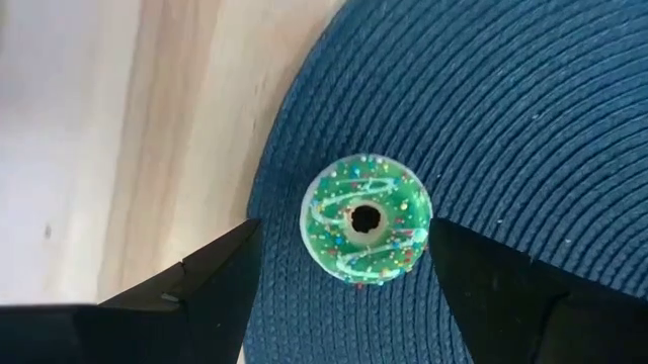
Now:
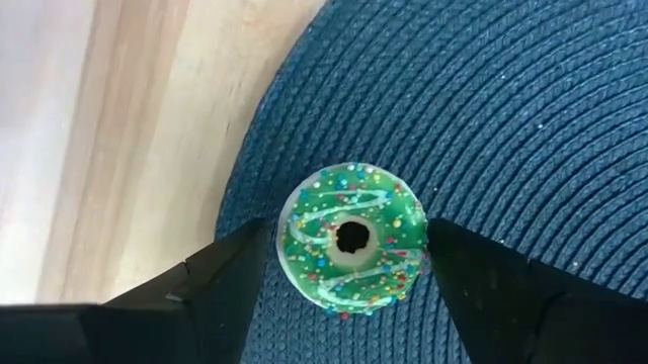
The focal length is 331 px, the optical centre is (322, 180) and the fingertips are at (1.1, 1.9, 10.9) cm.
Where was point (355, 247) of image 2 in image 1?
[368, 227]
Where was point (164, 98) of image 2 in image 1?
[199, 101]
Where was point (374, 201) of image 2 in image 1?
[383, 187]
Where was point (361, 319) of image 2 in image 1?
[374, 290]
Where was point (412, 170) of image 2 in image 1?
[417, 159]
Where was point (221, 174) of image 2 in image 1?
[250, 166]
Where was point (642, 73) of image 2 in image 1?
[634, 63]
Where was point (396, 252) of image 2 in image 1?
[403, 231]
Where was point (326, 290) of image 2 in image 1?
[343, 264]
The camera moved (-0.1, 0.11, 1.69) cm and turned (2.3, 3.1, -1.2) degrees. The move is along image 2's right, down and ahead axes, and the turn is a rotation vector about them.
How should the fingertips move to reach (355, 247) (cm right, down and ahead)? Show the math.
In image 1: (368, 227)
Lens distortion: small
Without the rotation = (368, 227) rotated by (-2.3, -3.1, 1.2) degrees = (349, 241)
Disparity in x = 349 - 355 = -6 px, too small to triangulate
Estimated depth ≈ 10.7 cm
Right of the camera = (x - centre x) × depth / focal length = (355 - 322) × 10.7 / 331 = 1.1 cm
Down from the camera = (y - centre y) × depth / focal length = (247 - 180) × 10.7 / 331 = 2.2 cm
Offset = (right, down, depth) - fingertips = (1.1, 2.2, 10.7) - (1.1, 1.9, 10.9) = (0.0, 0.3, -0.2) cm
Would closing now pinch that exact spot? yes
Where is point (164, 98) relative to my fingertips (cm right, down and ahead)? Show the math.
In image 1: (199, 101)
Lens distortion: small
Without the rotation = (199, 101) rotated by (-2.3, -3.1, 1.2) degrees = (181, 111)
Disparity in x = 181 - 164 = 17 px
Pixels from centre = 181 - 322 = -141 px
Depth = (focal length × move right - pixels from centre × move ahead) / disparity = (331 × (-0.1) - (-141) × 1.69) / 17 = (-33.1 - (-238.29)) / 17 = 205.19 / 17 = 12.1 cm
Right of the camera = (x - centre x) × depth / focal length = (164 - 322) × 12.1 / 331 = -5.8 cm
Down from the camera = (y - centre y) × depth / focal length = (98 - 180) × 12.1 / 331 = -3.0 cm
Offset = (right, down, depth) - fingertips = (-5.8, -3.0, 12.1) - (1.1, 1.9, 10.9) = (-6.9, -4.9, 1.2) cm
Would closing now pinch that exact spot? no
